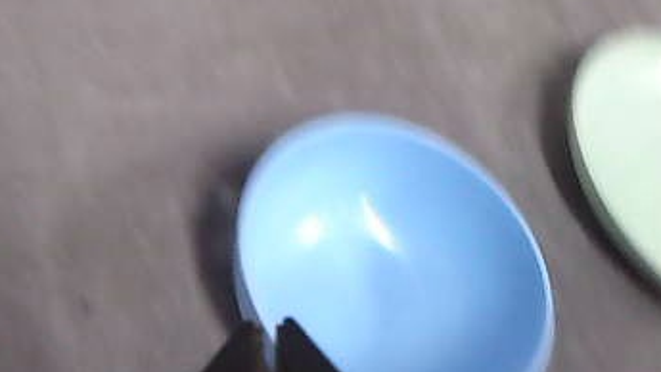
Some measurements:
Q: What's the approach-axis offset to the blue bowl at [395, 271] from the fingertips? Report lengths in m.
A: about 0.246 meters
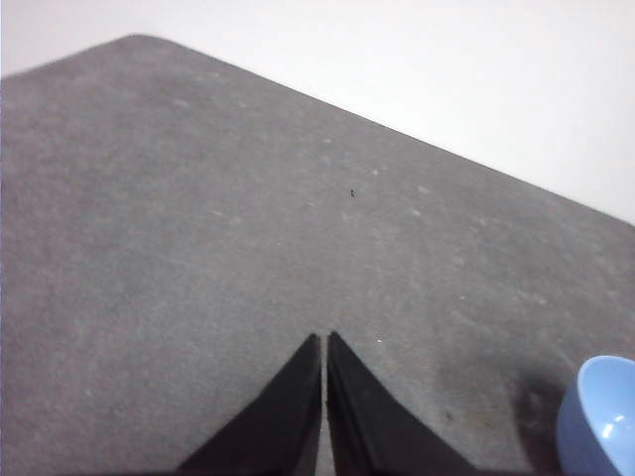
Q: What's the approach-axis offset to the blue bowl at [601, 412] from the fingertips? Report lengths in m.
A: about 0.133 meters
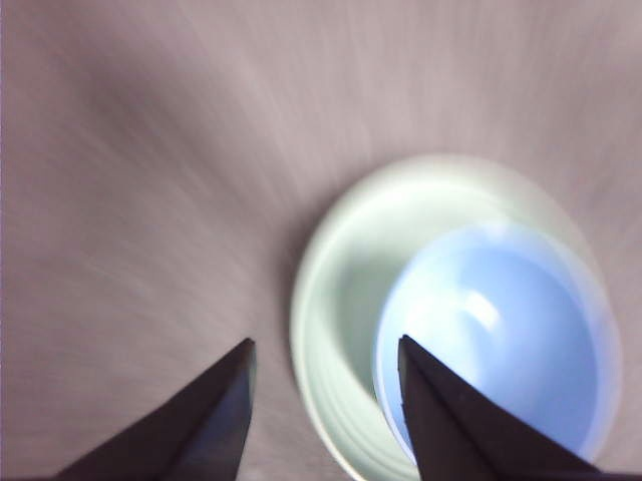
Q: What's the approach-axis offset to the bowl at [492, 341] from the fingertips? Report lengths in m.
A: about 0.145 meters
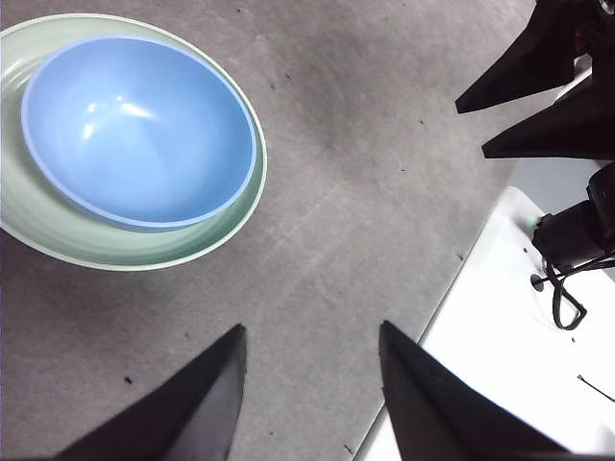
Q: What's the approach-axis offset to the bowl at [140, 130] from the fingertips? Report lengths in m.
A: about 0.199 meters
